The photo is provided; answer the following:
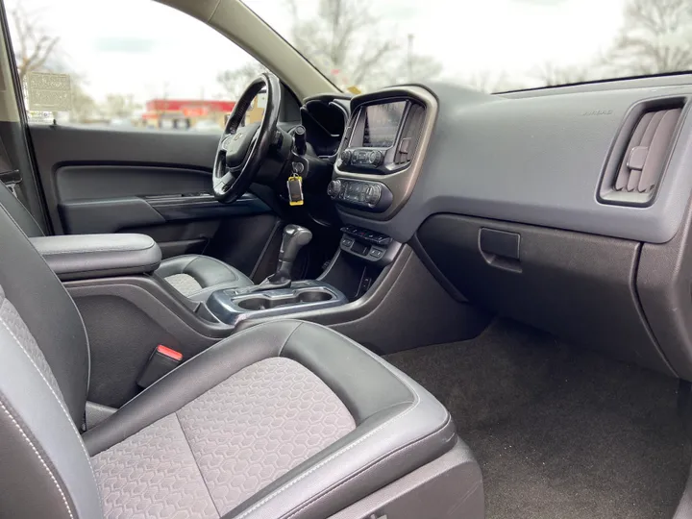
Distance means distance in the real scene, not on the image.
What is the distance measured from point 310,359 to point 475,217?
1.82ft

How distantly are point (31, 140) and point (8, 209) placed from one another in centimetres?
119

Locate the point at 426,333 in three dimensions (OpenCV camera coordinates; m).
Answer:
(0.25, 0.23, 1.84)

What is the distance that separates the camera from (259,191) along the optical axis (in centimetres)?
252

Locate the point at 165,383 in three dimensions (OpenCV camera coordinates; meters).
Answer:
(-0.35, 0.24, 1.15)

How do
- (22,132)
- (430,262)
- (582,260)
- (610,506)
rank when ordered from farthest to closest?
(22,132)
(430,262)
(610,506)
(582,260)

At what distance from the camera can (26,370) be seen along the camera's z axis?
595 millimetres

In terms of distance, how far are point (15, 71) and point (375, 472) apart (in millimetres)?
2041

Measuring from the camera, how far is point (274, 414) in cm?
101

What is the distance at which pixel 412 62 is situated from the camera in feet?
6.66

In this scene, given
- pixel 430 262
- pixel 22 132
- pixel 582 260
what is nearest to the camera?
pixel 582 260

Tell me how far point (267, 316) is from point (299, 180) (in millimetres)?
499

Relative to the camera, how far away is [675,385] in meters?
1.67

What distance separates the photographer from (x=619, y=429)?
1.68m

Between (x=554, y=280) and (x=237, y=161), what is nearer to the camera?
(x=554, y=280)

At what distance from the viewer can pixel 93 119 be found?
7.53 ft

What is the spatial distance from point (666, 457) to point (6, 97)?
7.78ft

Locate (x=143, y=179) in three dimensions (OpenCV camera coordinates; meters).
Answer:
(-0.82, -0.33, 2.43)

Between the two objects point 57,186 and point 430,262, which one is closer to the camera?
point 430,262

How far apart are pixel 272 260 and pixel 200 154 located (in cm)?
54

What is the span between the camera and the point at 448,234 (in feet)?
5.03

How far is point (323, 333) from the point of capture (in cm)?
121
